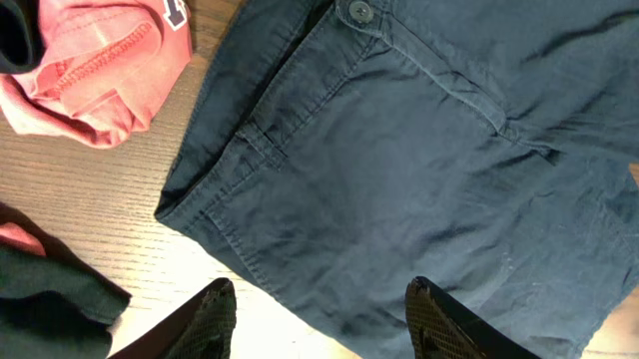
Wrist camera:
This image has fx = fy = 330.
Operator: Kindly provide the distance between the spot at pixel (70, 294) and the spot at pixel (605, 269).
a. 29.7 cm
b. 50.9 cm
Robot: b
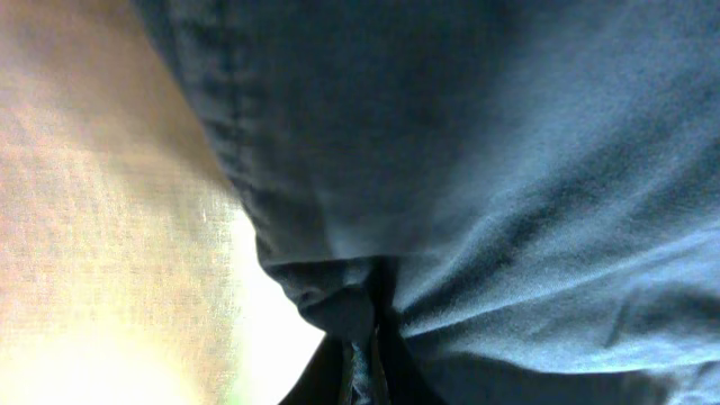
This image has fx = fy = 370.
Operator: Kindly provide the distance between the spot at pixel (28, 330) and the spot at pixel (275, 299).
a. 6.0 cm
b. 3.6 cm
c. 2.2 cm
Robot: a
